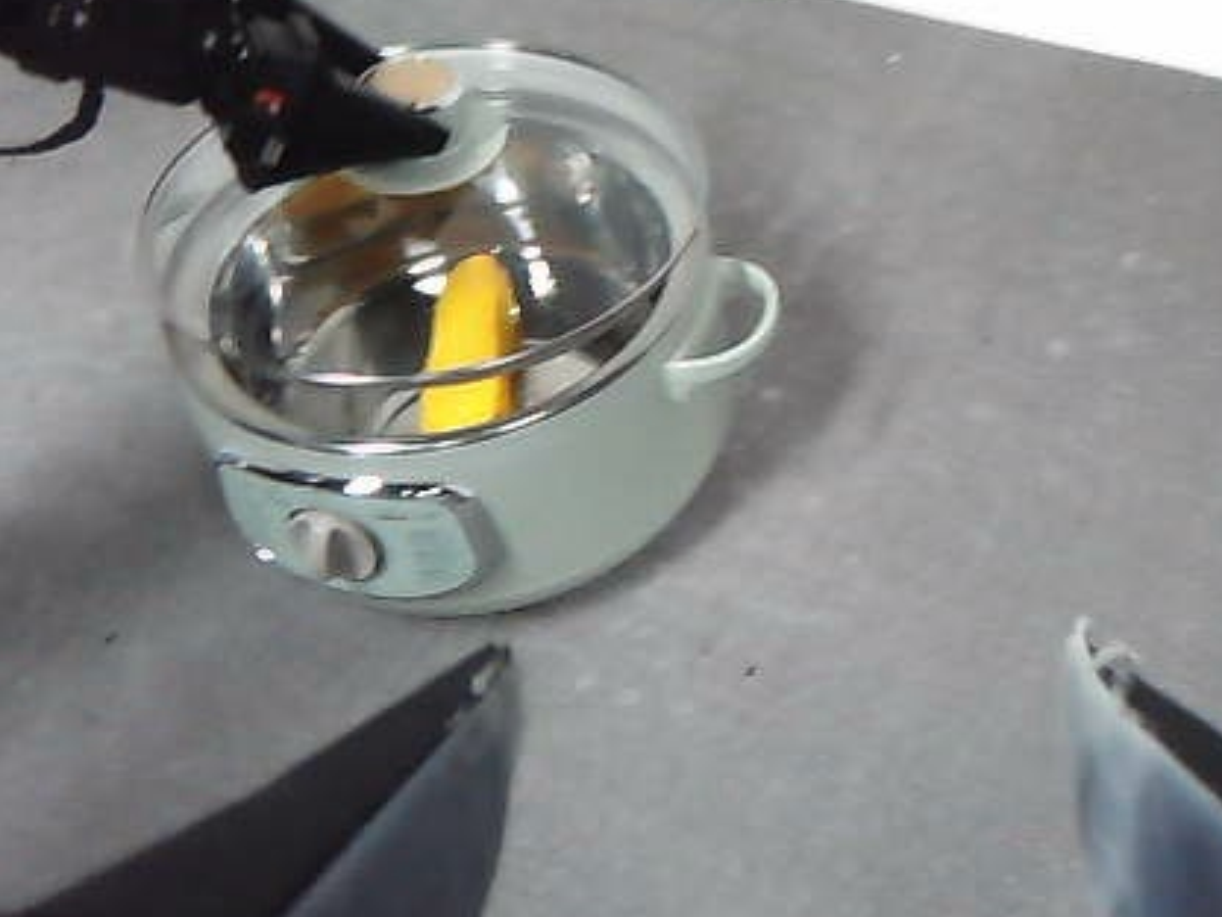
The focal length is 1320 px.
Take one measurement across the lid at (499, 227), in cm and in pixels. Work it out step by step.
Actual span ≈ 24.3 cm
Opposite edges: (174, 354), (697, 151)
Span in pixels = sqrt((697 - 174)^2 + (354 - 151)^2) = 561 px
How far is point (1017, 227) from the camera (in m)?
0.774
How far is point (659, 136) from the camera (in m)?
0.627
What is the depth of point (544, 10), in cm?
93.1
